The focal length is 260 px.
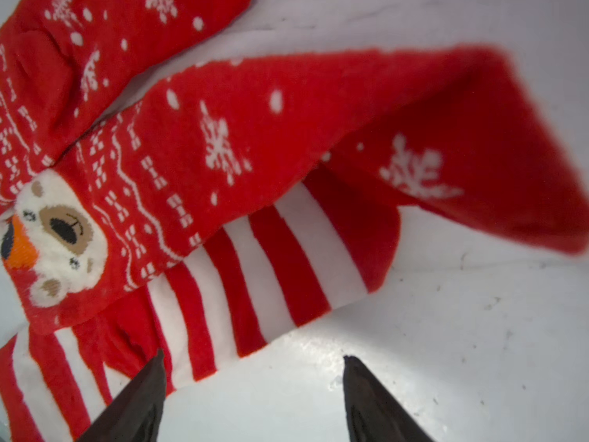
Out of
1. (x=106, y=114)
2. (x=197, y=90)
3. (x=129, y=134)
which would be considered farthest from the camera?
(x=106, y=114)

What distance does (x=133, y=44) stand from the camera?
0.101 meters

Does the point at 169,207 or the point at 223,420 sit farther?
the point at 223,420

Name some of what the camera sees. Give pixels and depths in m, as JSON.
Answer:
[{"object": "striped sock", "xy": [254, 275], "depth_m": 0.111}, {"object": "red bear sock", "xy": [212, 154], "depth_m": 0.082}]

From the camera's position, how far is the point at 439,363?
0.119 metres

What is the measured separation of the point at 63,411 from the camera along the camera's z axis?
13.6 cm

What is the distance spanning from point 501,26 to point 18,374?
0.911ft

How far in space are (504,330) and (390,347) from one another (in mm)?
41

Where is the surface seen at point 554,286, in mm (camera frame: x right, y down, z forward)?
(93, 22, 111)

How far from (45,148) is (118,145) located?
0.173 feet

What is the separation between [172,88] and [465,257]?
12.3 centimetres

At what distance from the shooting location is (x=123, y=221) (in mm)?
106

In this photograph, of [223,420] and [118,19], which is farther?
[223,420]

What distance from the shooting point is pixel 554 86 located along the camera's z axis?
0.338 feet

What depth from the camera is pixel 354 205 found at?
0.342ft

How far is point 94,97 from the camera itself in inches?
4.25

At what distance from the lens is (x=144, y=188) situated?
9.8cm

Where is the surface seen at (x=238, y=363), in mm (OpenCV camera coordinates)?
(-29, 67, 130)
